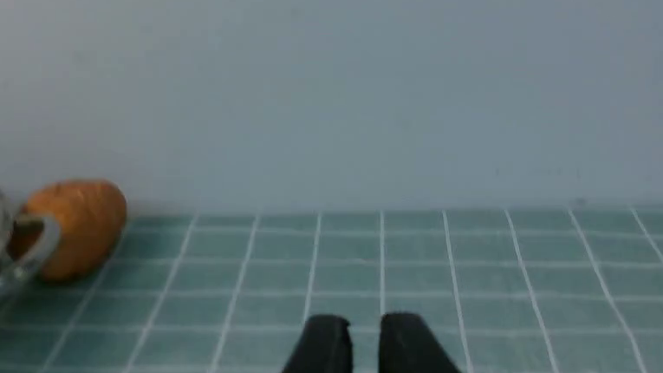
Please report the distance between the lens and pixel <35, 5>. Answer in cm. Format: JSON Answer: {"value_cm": 48.8}
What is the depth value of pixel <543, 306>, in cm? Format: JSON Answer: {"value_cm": 44.0}
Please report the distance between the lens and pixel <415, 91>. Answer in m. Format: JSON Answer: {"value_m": 0.505}
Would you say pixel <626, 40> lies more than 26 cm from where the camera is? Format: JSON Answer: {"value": true}
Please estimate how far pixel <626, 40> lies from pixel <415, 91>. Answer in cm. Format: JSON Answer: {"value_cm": 13.1}
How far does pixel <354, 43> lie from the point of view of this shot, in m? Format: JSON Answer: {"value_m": 0.491}
